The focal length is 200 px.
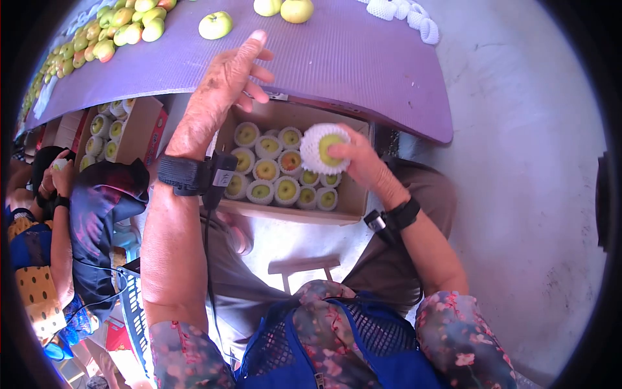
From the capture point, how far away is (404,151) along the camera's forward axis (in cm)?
57.8

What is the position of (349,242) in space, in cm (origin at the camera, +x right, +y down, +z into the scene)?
(15.6, 16.0, 75.8)

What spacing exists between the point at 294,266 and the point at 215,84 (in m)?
0.65

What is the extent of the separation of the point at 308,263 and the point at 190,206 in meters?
0.59

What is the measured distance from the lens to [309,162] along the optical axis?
29.0cm

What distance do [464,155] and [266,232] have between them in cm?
65.1

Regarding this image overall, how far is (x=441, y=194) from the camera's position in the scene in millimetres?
311

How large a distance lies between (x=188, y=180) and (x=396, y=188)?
273mm

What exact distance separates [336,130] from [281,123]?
0.34 metres

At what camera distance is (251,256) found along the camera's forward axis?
67.9cm

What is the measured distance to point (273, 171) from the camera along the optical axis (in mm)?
589

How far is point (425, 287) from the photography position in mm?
277

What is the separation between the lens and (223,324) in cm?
25.0

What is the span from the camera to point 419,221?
0.894 feet

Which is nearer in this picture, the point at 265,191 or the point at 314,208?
the point at 265,191

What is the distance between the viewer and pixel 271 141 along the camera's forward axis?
58.6cm

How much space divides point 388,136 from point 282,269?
24.91 inches

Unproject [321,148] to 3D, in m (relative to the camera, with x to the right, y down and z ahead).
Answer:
(0.018, -0.076, 0.279)

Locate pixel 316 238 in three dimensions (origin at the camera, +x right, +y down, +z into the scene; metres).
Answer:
(0.029, 0.137, 0.729)
